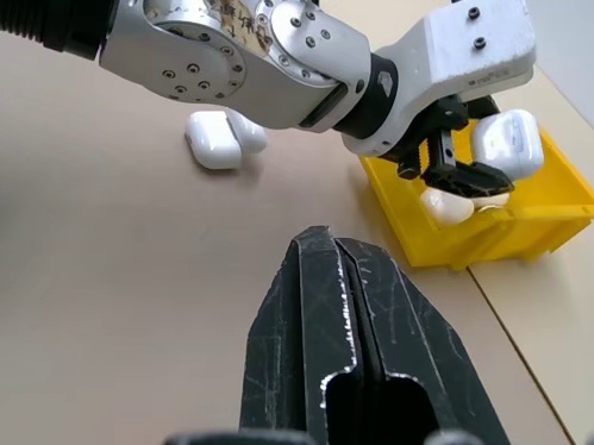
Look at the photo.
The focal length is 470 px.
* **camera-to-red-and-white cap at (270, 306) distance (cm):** No red-and-white cap in this image.
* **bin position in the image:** (518, 221)
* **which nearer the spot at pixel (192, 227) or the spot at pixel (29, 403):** spot at pixel (29, 403)
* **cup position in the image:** Cup not found.
